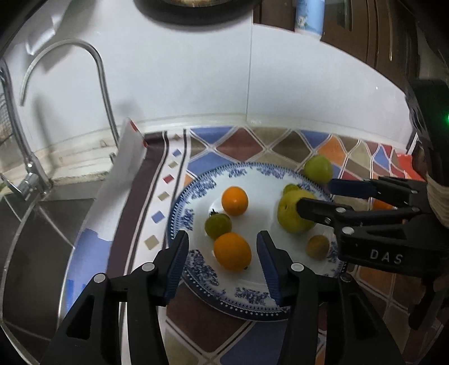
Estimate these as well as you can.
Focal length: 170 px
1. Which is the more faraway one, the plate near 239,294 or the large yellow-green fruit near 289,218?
large yellow-green fruit
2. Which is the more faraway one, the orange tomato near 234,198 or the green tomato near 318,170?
green tomato
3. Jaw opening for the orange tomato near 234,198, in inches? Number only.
1.2
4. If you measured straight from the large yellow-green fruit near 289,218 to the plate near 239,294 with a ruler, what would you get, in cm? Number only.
9.0
